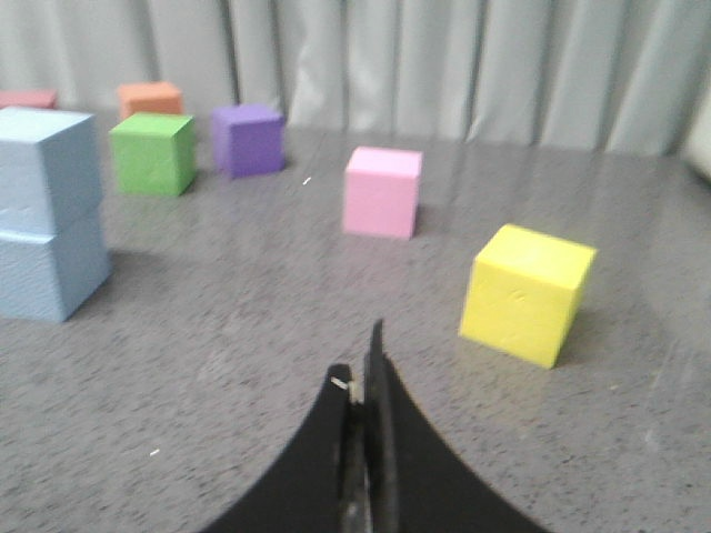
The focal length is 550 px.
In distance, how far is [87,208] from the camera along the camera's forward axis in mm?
368

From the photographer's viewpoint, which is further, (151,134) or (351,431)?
(151,134)

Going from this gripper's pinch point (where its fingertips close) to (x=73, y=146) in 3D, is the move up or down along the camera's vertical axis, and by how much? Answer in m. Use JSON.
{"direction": "up", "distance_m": 0.099}

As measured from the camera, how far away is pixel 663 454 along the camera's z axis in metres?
0.288

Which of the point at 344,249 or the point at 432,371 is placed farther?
the point at 344,249

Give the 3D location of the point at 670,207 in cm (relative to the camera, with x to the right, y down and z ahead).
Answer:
(34.1, -5.0, 59.2)

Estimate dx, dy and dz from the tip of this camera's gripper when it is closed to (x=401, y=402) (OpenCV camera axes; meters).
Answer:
(0.005, -0.007, -0.023)

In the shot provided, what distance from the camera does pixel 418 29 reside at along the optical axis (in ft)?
2.293

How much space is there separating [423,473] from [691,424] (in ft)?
0.997

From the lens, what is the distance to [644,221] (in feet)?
1.823

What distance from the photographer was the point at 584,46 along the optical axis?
68.5 cm

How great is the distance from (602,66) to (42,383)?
0.697m

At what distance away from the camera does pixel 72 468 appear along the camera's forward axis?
10.29 inches

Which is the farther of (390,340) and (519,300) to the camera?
(390,340)

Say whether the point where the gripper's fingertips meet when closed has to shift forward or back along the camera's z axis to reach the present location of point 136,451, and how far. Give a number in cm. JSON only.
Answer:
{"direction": "forward", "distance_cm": 15.5}

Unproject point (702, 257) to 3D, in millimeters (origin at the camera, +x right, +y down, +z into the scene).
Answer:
(313, 3, 493)

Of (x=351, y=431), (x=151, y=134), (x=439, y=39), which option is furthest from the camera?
(x=439, y=39)

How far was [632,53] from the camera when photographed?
69.5cm

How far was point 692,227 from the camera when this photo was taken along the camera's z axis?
54.8cm

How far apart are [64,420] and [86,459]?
0.104ft

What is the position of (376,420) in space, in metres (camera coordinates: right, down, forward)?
(0.004, 0.027, 0.090)

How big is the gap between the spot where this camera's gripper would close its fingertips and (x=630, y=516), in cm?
20.7

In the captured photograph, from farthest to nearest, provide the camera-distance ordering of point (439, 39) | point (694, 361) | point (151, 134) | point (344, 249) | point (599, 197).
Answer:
1. point (439, 39)
2. point (599, 197)
3. point (151, 134)
4. point (344, 249)
5. point (694, 361)

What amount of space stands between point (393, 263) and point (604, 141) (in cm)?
46.8

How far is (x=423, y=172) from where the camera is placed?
643 mm

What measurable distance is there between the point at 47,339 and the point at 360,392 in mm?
304

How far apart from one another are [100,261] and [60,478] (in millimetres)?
177
